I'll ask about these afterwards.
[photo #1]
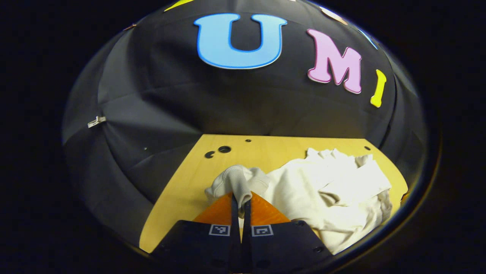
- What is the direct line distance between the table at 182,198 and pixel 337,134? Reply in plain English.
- As the crow flies, the table at 182,198 to pixel 337,134 is 79.5 cm.
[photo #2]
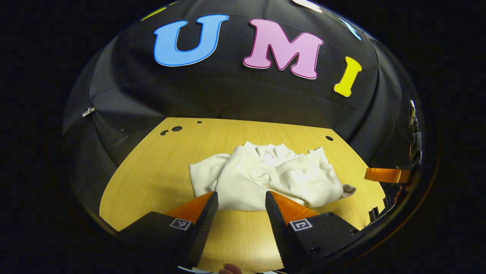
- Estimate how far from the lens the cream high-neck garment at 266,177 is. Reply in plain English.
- The cream high-neck garment at 266,177 has a depth from the camera of 30.7 cm.
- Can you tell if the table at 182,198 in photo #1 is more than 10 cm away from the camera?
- yes
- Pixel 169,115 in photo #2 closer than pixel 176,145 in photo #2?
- no
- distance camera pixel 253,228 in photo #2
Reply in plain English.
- As far as I can tell, pixel 253,228 in photo #2 is 20.9 cm from the camera.
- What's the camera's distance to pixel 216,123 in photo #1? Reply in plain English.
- The distance between the lens and pixel 216,123 in photo #1 is 53.3 cm.
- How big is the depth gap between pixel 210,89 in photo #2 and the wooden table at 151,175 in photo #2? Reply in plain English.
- The distance from the camera to pixel 210,89 in photo #2 exceeds that to the wooden table at 151,175 in photo #2 by 11.9 cm.
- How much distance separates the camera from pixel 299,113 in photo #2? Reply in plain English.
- Relative to the camera, pixel 299,113 in photo #2 sits at a depth of 54.9 cm.
